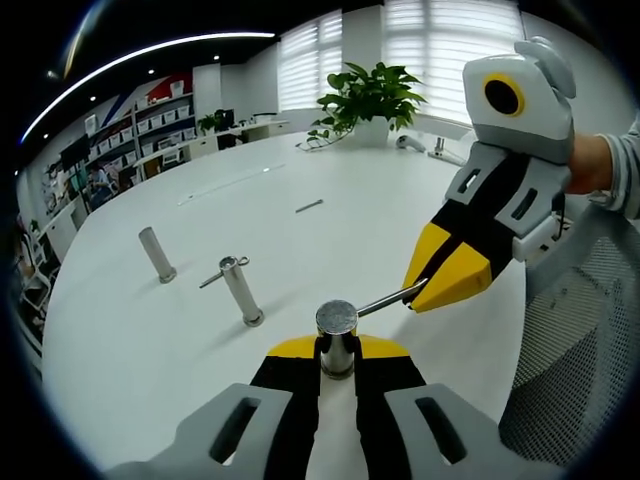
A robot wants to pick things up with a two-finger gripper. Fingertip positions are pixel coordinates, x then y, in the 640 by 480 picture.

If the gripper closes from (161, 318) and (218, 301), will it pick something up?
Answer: No

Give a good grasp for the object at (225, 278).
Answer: [[219, 284], [260, 309]]

